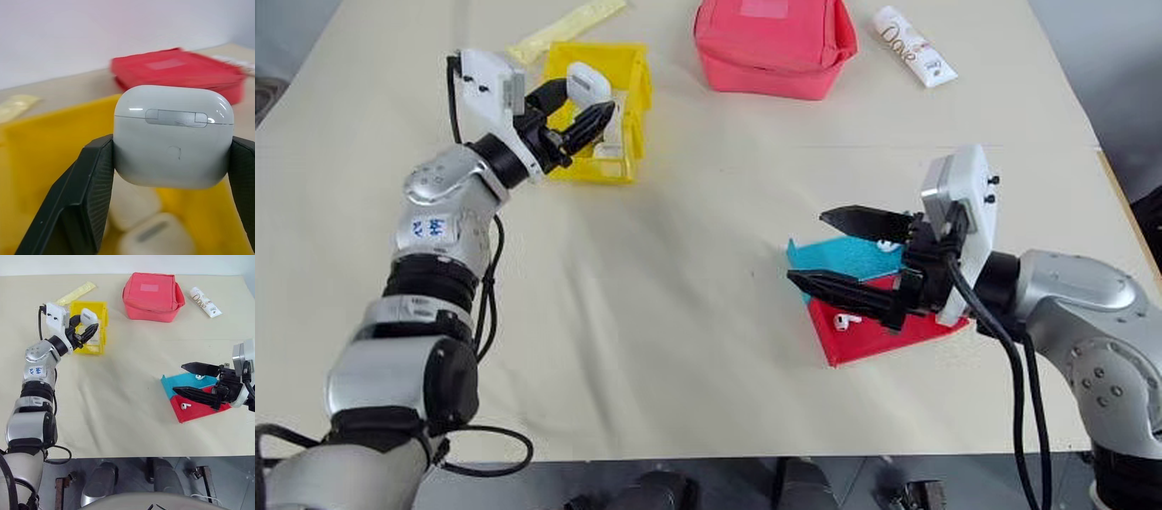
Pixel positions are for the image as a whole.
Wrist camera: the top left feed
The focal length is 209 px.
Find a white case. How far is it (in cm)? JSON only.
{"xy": [173, 137], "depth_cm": 8.5}
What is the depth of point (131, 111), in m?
0.085
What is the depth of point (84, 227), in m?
0.060
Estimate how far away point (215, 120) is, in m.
0.083
